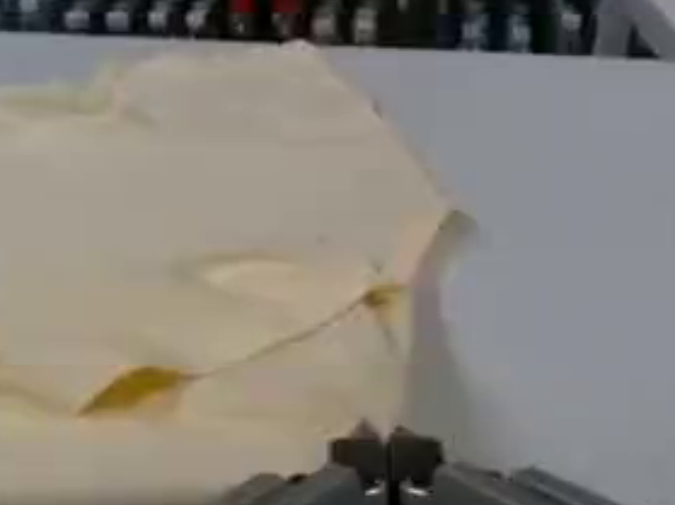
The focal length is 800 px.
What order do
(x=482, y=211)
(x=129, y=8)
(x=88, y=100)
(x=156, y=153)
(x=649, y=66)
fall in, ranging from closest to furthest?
(x=482, y=211) < (x=156, y=153) < (x=88, y=100) < (x=649, y=66) < (x=129, y=8)

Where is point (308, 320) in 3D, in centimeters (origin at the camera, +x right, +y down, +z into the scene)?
(-1.2, 2.8, 33.4)

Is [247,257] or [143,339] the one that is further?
[247,257]

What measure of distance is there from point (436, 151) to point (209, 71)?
187 mm

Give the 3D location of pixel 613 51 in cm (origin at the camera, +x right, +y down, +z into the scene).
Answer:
(39.7, -28.7, 114.7)

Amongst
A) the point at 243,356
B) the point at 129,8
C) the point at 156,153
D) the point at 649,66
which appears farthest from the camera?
the point at 129,8

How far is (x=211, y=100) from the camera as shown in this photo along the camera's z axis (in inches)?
20.84

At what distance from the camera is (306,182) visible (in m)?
0.439

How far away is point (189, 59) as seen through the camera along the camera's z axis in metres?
0.583

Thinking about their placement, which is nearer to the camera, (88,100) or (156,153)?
(156,153)

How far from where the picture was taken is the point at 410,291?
14.08 inches

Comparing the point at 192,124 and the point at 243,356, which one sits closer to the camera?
the point at 243,356

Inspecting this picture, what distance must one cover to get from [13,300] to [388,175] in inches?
8.02

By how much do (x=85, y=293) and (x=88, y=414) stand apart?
0.251 ft

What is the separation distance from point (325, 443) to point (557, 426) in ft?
0.282

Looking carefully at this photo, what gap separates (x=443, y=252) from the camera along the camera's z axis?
385 mm

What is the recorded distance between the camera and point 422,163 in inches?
18.15

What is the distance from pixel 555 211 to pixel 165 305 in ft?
0.679

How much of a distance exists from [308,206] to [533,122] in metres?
0.181

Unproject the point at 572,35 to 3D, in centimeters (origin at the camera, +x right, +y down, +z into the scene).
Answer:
(39.1, -36.0, 133.0)

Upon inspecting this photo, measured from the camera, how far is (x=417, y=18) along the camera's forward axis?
1263mm

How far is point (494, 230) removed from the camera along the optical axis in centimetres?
40.2

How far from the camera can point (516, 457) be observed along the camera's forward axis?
276mm
